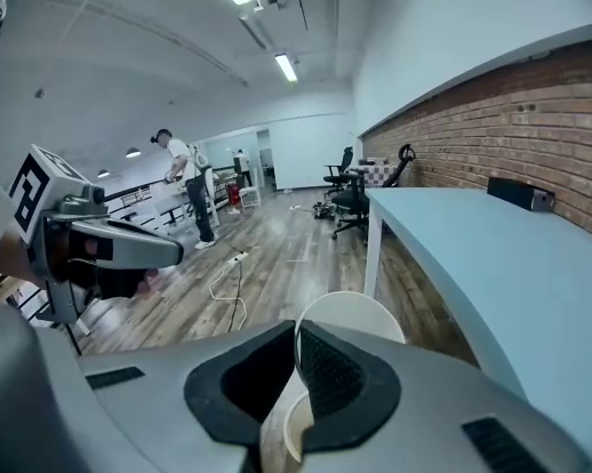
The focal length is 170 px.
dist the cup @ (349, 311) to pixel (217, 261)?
1.99m
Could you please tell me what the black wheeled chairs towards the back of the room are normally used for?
They are normally used for sitting on while working at a desk or table.
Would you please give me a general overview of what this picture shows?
This is a wide-angle view of a bright indoor workspace, seen past the dark jaws of a gripper with a pale, round-rimmed container between them. A long light-coloured table runs along the right side, while a second hand-held device with a black-and-white marker is on the left. People in white tops are standing further back, near office chairs and other equipment.
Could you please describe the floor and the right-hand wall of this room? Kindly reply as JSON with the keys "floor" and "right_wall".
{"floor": "wood-look planks in grey-brown tones", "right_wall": "exposed brick below a plain white upper section"}
